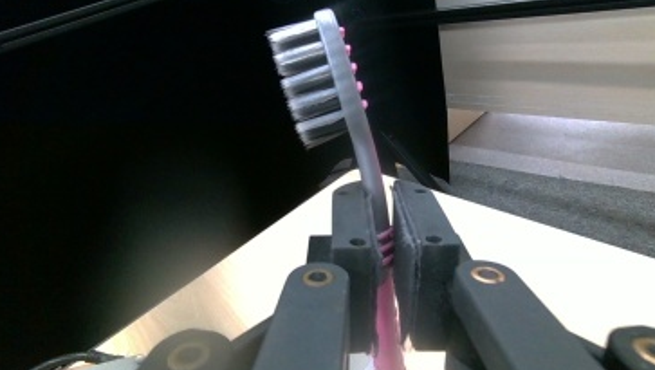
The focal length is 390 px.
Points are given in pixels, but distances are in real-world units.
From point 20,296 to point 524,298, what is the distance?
1303 mm

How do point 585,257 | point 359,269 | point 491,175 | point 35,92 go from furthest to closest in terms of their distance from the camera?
point 491,175 > point 35,92 > point 585,257 > point 359,269

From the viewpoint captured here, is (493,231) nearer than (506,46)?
Yes

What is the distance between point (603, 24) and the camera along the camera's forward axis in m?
1.156

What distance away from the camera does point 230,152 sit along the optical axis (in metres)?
1.254

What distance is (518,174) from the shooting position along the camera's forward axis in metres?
1.628

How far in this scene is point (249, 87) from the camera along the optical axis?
125.3 cm

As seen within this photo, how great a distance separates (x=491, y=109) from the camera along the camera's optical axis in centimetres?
159.4

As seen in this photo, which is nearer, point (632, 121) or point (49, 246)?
point (49, 246)

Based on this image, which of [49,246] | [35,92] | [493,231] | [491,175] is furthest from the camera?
[491,175]

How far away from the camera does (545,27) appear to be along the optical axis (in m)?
1.280

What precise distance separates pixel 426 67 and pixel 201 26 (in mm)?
726

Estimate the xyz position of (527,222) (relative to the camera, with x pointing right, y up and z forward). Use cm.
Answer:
(23.2, -4.4, 44.3)

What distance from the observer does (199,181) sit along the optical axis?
121.7cm

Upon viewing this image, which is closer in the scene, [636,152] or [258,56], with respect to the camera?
[258,56]

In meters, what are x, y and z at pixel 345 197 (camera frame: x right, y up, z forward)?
(0.005, -0.003, 0.097)

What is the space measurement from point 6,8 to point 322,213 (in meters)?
0.895

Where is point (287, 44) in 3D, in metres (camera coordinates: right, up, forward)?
(-0.009, 0.034, 0.095)

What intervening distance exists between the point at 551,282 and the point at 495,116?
1.916 metres

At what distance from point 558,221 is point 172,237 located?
1290 millimetres

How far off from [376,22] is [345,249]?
51.13 inches

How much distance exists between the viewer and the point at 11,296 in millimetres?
1026

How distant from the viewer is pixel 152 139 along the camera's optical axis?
3.672 ft
